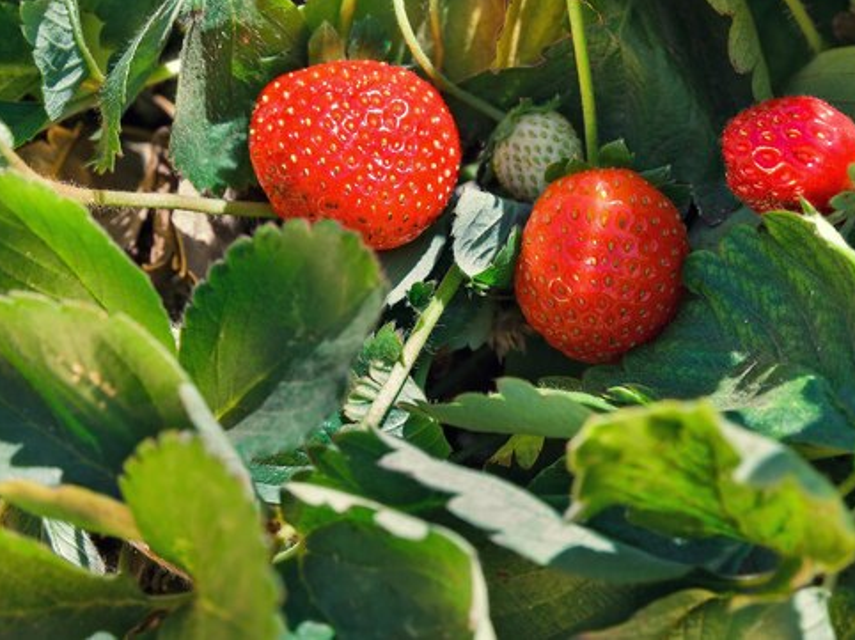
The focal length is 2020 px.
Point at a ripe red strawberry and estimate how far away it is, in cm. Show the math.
Position in the image: (357, 148)
Edges: (252, 116), (454, 179)
Span in pixels = sqrt((454 - 252)**2 + (179 - 116)**2) = 212 px
Actual span ~ 3.7 cm
Depth = focal length * actual span / span in pixels = 2020 * 3.7 / 212 = 35.3 cm
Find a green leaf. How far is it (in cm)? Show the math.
Position in the image: (483, 506)
Edges: (320, 452), (685, 573)
Span in pixels = sqrt((685 - 320)**2 + (573 - 452)**2) = 385 px
Actual span ~ 5.6 cm
Depth = focal length * actual span / span in pixels = 2020 * 5.6 / 385 = 29.4 cm
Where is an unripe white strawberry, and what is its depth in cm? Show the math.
Position in the image: (533, 151)
Edges: (502, 187), (564, 117)
Span in pixels = sqrt((564 - 502)**2 + (187 - 117)**2) = 94 px
Actual span ~ 1.6 cm
Depth = focal length * actual span / span in pixels = 2020 * 1.6 / 94 = 34.4 cm
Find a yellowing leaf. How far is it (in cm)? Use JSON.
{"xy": [533, 2], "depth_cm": 37.3}
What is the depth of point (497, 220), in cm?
35.4
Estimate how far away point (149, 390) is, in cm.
29.8
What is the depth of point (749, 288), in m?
0.333
